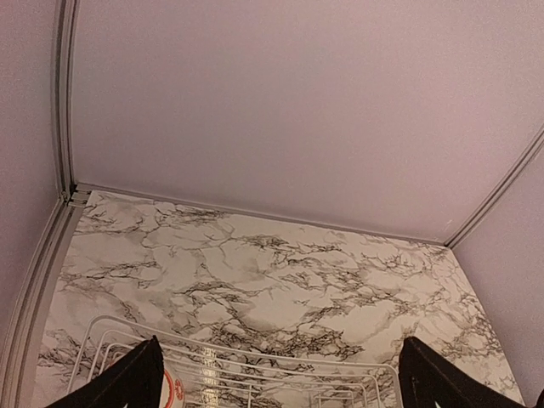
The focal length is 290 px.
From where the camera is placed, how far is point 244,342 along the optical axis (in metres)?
0.421

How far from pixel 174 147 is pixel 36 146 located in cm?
26.5

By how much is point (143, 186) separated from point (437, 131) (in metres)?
0.675

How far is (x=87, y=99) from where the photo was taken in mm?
413

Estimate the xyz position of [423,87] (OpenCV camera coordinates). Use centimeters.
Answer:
(30.1, -25.1, 50.2)

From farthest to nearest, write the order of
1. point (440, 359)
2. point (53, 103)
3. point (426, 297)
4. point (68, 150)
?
point (426, 297), point (68, 150), point (53, 103), point (440, 359)

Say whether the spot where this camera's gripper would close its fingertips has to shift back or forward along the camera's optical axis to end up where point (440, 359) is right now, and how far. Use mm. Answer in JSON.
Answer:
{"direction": "back", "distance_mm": 22}

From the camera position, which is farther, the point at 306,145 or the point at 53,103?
the point at 306,145

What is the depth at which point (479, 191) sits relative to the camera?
769 mm

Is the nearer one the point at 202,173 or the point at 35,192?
the point at 35,192

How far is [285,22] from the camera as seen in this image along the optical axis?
0.392m

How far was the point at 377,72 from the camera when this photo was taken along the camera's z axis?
0.473 meters

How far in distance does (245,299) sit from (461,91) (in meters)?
0.631

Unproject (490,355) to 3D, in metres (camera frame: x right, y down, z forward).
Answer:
(0.605, 0.415, 0.585)

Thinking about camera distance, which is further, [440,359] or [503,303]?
[503,303]

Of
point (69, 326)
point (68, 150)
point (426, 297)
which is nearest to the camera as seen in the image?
point (69, 326)

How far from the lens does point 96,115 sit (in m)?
0.438

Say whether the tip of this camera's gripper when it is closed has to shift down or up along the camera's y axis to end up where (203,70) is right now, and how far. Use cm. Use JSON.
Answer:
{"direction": "up", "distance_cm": 28.3}

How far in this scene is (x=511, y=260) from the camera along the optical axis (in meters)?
0.698

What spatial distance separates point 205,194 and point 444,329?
0.672m

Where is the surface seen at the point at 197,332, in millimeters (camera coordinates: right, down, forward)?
(-123, 190, 404)

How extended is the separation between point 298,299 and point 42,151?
54.9cm

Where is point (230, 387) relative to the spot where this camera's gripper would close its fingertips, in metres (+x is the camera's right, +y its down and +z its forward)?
(-0.069, 0.205, 0.266)

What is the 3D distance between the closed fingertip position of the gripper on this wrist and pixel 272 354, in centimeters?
37.4

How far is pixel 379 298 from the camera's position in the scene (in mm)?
602

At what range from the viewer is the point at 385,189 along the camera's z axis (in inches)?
27.09

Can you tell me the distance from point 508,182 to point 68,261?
1181mm
